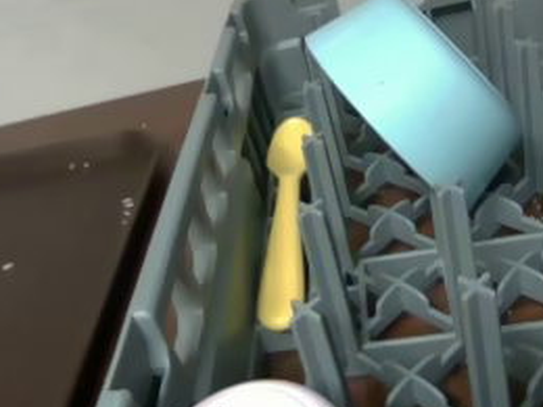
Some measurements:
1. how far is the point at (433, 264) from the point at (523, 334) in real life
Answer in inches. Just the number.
2.2
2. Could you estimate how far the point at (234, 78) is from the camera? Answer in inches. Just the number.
15.8
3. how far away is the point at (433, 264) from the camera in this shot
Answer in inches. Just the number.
13.0
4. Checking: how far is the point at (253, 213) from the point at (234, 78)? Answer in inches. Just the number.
3.4
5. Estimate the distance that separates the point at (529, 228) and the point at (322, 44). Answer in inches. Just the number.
5.3
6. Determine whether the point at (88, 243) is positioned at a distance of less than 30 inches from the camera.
Yes.
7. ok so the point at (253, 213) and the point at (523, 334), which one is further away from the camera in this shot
point at (253, 213)
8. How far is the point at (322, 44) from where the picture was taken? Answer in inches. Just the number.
12.6
